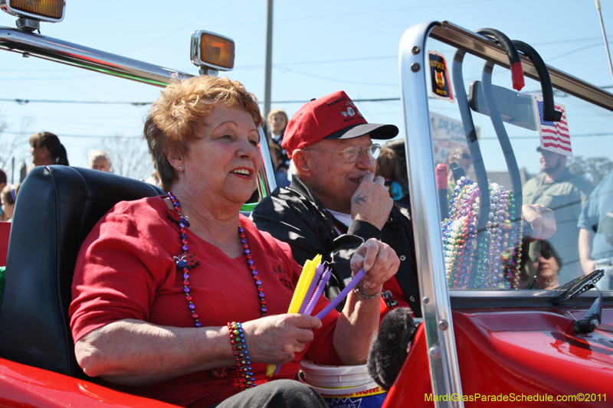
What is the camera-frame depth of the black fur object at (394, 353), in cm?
112.1
